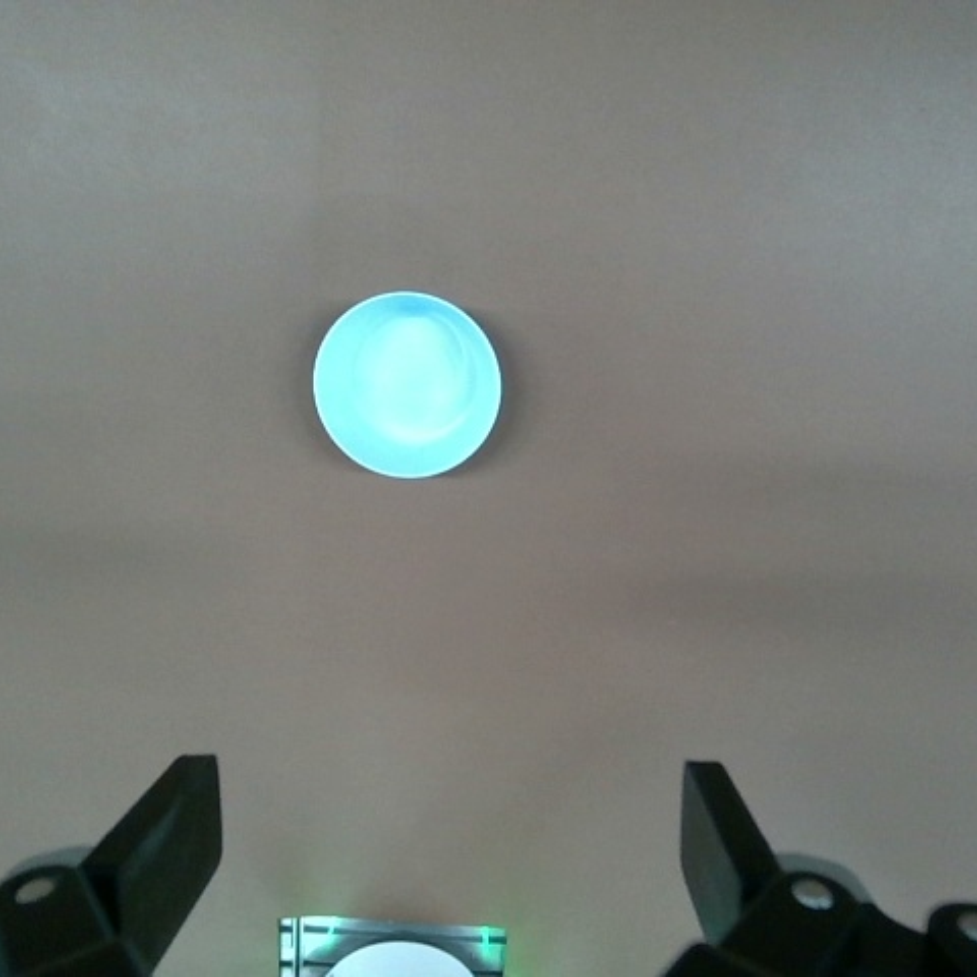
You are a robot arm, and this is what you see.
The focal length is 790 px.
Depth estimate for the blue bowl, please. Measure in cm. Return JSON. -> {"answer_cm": 54.1}
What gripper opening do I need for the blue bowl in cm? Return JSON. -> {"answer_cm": 12.0}
